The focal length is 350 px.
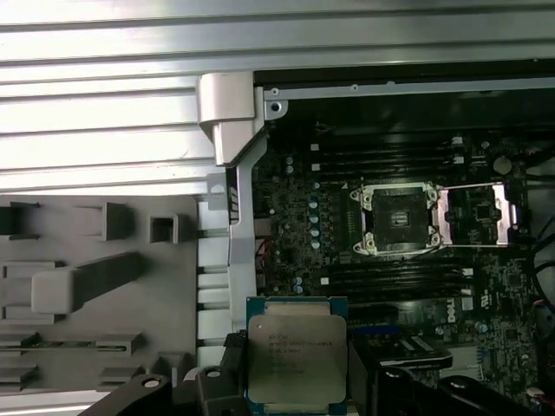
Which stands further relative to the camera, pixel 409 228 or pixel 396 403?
pixel 409 228

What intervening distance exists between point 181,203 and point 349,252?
7.40 inches

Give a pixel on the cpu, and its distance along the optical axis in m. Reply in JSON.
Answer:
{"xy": [297, 356], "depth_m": 0.147}

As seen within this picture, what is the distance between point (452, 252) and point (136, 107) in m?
0.38

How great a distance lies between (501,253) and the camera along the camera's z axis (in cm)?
36.6

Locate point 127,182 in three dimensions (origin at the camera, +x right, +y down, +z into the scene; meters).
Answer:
(-0.163, -0.032, 0.378)

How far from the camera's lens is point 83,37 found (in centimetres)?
38.0

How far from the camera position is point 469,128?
36.6 cm

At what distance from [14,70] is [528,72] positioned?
48.3cm

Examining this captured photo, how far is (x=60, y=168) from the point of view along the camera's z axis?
1.237 feet

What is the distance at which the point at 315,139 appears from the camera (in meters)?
0.36

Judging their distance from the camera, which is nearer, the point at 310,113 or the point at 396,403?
the point at 396,403

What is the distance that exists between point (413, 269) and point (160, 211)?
0.906 ft

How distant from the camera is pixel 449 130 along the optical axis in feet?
1.19

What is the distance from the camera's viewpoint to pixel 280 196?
14.18 inches

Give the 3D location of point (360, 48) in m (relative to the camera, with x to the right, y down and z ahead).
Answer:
(0.095, -0.184, 0.385)

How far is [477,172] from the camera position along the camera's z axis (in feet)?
1.20

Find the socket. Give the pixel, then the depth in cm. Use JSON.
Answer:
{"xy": [395, 216], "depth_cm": 36.1}

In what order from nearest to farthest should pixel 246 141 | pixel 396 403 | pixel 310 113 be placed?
pixel 396 403, pixel 246 141, pixel 310 113
